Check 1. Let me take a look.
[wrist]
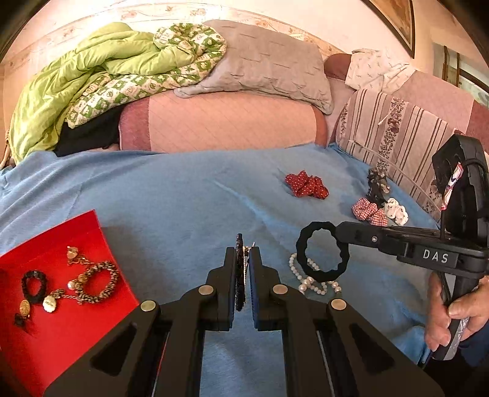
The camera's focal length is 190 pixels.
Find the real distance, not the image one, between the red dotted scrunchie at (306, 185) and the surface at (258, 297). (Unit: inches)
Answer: 13.4 in
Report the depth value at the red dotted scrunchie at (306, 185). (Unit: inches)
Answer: 15.0 in
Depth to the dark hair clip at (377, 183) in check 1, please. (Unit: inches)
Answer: 18.0 in
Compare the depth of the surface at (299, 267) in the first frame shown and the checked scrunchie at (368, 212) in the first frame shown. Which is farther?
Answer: the checked scrunchie at (368, 212) in the first frame shown
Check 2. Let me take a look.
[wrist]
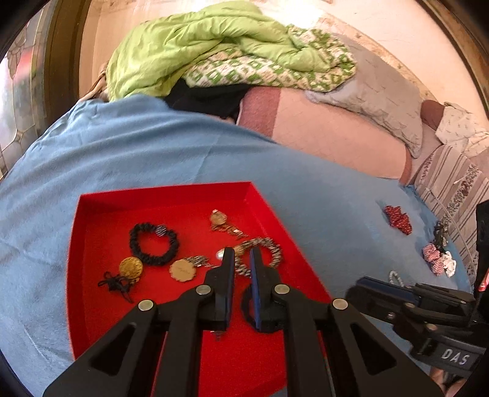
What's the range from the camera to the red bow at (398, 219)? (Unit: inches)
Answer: 13.8 in
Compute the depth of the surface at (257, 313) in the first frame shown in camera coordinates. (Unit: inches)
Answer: 2.7 in
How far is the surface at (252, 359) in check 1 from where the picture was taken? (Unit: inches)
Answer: 5.4 in
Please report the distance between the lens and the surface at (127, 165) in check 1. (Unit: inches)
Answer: 15.5 in
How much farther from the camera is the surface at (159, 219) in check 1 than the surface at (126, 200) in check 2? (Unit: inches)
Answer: 3.1 in
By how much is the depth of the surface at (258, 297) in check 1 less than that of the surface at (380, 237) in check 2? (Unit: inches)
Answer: 9.5 in
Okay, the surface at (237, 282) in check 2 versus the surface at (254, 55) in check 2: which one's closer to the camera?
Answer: the surface at (237, 282) in check 2
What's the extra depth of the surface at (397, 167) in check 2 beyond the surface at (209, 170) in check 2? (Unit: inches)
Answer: 10.5 in
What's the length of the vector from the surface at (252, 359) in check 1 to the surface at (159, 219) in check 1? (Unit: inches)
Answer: 9.3 in
